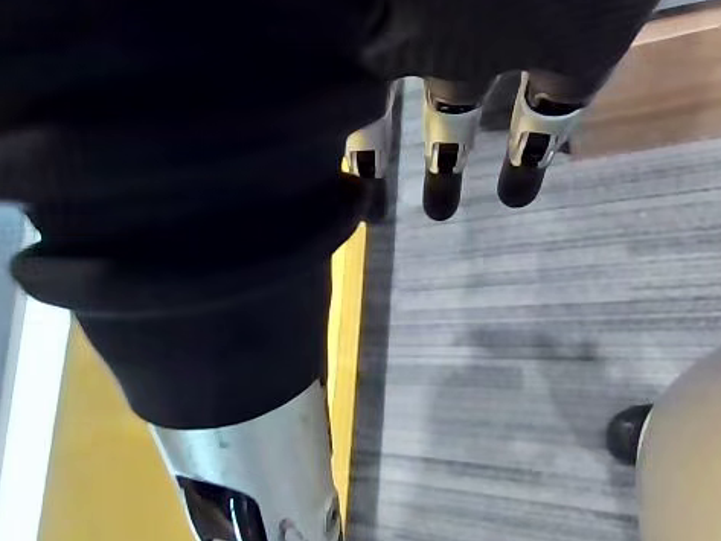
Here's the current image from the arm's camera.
which is deeper pixel (316,349) or pixel (387,357)
Answer in a sentence.
Answer:
Of pixel (316,349) and pixel (387,357), the one farther from the camera is pixel (387,357).
how far away is pixel (529,215) from pixel (557,531)
Report lengths in cm. A rough figure will do. Answer in a sentence.
Answer:
Pixel (557,531) and pixel (529,215) sit about 39 cm from each other.
Give me the range from the camera to pixel (613,17). Report lengths in cm. A rough figure will do. Answer in a sentence.
Answer:
Looking through the camera, pixel (613,17) is about 7 cm away.
I need the depth offset of pixel (529,215) relative to pixel (712,285), please. Report lengths in cm. A rough figure will do. Answer in a sentence.
Answer:
Measured from the camera, pixel (529,215) sits behind pixel (712,285) by 11 cm.
Camera distance of pixel (557,531), in cm? A rough figure will do. Answer in a sentence.
Answer:
From the look of it, pixel (557,531) is 51 cm from the camera.
Is the separation between pixel (554,29) and the camera under 10 cm? (yes/no)
Answer:
yes
